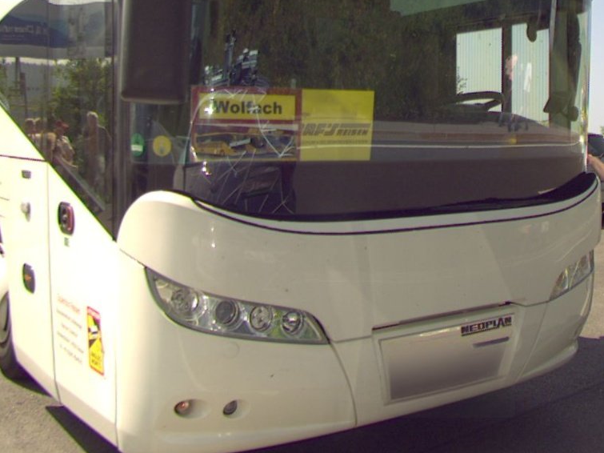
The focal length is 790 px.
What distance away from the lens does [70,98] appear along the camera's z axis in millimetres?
3971

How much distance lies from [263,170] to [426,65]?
8.40ft

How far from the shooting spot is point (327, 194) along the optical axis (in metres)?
3.10

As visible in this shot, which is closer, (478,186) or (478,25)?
(478,186)

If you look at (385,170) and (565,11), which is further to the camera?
(565,11)

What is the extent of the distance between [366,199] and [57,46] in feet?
6.71

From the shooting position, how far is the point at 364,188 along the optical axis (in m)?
3.07

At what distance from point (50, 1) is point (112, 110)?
41.5 inches

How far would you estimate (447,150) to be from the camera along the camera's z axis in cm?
342

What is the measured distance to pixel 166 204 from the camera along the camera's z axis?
9.23 ft

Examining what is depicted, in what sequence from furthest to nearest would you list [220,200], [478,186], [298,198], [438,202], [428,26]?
[428,26] → [478,186] → [438,202] → [298,198] → [220,200]

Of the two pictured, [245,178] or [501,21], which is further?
[501,21]

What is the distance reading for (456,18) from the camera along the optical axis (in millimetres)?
4799

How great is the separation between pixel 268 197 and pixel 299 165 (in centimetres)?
17

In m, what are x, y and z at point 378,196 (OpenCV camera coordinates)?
(0.31, -0.12, 3.16)

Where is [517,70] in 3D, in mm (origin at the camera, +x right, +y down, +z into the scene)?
(1291, -889, 4630)

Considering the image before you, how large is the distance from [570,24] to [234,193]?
232 cm

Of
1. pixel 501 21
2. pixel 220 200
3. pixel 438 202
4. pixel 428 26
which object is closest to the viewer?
pixel 220 200

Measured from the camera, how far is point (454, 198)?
338 cm

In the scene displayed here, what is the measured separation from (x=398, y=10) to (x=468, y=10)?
61cm

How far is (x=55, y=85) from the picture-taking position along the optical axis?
436 centimetres

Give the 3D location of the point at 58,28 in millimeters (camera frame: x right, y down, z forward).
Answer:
(-1358, -1064, 4394)

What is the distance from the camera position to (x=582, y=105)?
4.21 m
